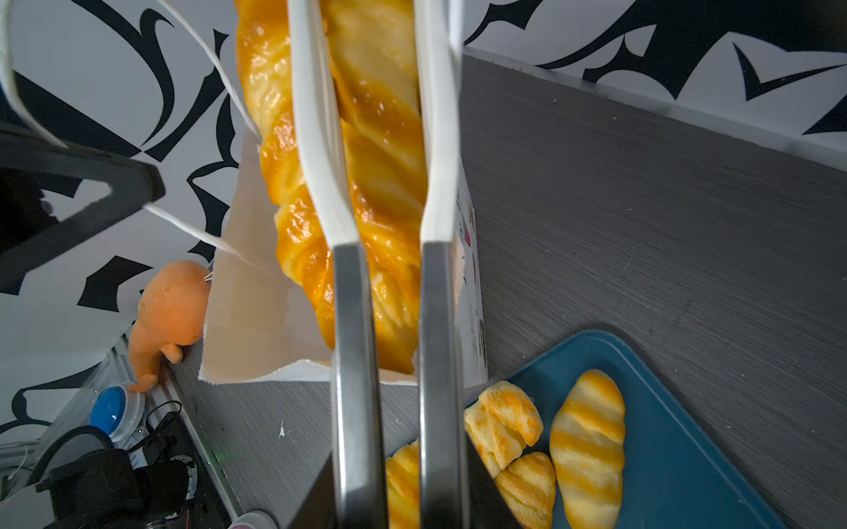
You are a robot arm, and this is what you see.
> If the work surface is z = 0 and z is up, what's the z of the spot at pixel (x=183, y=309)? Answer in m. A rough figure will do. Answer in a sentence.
Its height is 0.07 metres.
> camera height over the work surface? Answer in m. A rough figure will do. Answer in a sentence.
It's 0.37 metres up.
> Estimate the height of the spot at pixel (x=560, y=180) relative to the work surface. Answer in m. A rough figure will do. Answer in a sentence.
Its height is 0.00 metres.
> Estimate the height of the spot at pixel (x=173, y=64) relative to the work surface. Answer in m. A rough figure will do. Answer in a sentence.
Its height is 0.18 metres.
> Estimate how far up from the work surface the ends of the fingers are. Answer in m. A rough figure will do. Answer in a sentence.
The tips are 0.27 metres up.
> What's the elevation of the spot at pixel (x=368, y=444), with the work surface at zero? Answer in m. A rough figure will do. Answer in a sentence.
It's 0.31 metres up.
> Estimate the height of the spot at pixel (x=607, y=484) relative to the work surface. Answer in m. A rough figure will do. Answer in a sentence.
Its height is 0.04 metres.
